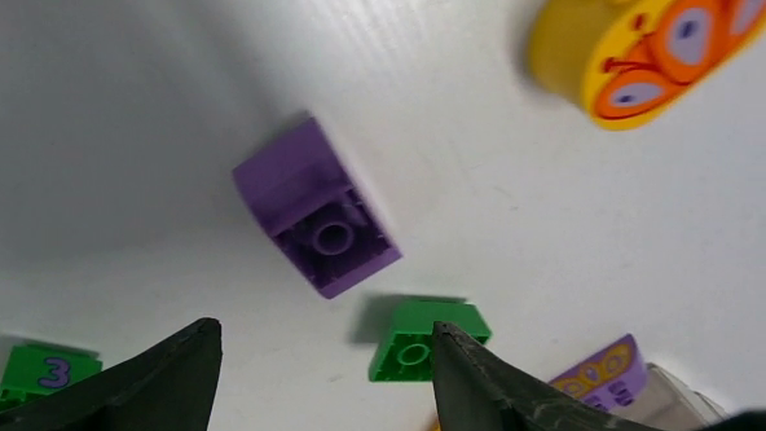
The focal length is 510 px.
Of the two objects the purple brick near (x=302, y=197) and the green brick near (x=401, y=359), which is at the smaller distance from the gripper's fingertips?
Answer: the purple brick
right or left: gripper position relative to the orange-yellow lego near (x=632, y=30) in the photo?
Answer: left
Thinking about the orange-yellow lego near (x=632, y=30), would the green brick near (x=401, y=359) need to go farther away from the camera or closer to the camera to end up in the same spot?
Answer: closer
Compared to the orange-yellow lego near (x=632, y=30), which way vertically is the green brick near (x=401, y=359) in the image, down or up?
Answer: down
